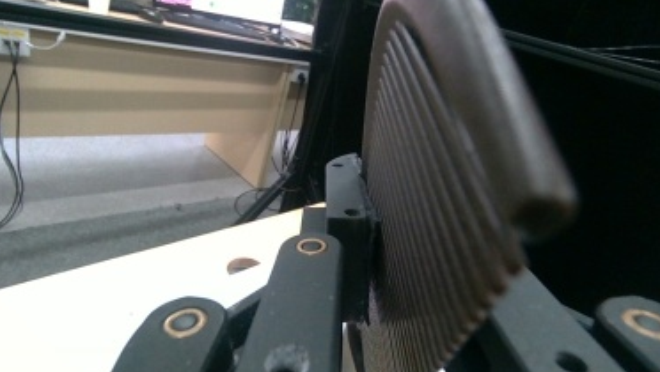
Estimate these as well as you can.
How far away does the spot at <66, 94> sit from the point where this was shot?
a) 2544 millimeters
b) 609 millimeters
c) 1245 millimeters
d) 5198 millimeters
c)

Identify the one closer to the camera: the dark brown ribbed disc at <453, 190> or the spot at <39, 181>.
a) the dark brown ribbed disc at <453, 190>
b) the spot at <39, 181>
a)

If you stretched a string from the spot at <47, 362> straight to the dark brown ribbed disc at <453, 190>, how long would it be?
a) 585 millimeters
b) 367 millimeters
b)

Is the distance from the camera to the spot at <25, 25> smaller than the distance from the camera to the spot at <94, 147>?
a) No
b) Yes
b)

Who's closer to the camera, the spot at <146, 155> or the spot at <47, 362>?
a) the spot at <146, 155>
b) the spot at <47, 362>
b)

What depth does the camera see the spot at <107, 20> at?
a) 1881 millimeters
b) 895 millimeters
b)

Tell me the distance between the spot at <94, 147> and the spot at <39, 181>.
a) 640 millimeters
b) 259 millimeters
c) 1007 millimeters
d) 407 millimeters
d)

